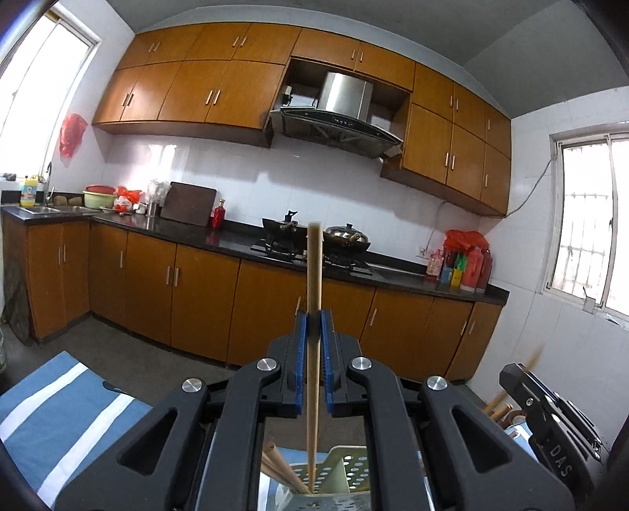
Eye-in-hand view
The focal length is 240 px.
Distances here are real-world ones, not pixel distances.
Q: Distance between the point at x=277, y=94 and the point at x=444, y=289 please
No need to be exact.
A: I get 1.7 m.
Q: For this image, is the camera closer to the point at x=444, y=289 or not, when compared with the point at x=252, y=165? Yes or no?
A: yes
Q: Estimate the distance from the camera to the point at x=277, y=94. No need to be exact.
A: It's roughly 1.3 m from the lens.
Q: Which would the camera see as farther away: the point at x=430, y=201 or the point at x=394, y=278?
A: The point at x=430, y=201, by depth.
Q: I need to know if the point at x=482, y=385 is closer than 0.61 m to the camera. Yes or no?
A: no
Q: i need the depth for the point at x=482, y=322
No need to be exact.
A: About 1.4 m.
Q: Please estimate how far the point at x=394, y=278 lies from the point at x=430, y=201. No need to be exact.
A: approx 0.9 m
